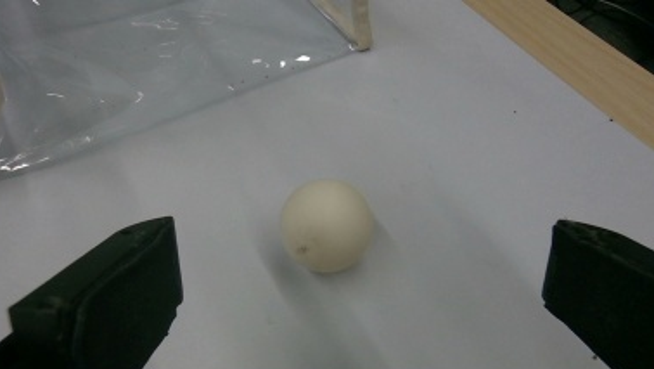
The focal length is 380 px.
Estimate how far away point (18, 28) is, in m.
0.248
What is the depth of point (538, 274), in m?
0.174
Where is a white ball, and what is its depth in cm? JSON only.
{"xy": [326, 212], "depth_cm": 14.4}
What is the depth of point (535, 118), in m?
0.225
